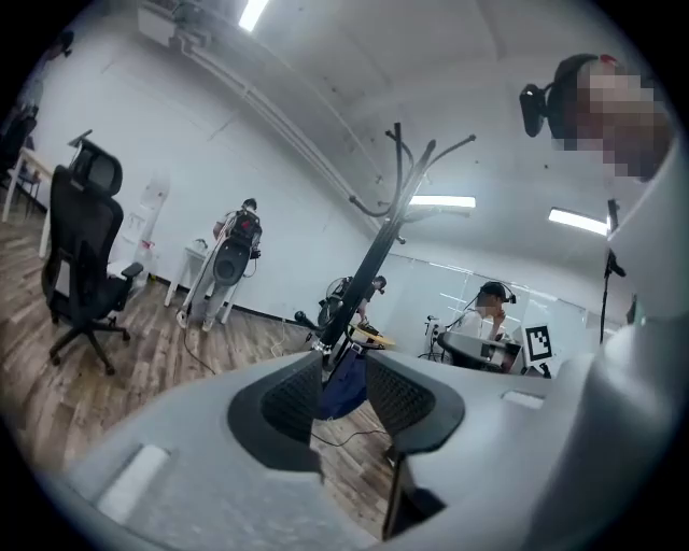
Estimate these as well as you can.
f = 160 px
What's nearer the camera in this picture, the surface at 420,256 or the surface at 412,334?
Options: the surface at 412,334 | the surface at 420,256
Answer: the surface at 412,334
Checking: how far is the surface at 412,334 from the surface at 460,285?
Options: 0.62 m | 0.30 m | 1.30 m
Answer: 1.30 m
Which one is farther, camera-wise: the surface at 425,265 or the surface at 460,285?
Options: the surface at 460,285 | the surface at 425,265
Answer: the surface at 425,265
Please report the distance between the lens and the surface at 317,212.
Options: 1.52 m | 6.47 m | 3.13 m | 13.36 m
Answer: 3.13 m
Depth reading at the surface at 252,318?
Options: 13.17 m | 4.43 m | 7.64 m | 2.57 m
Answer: 2.57 m
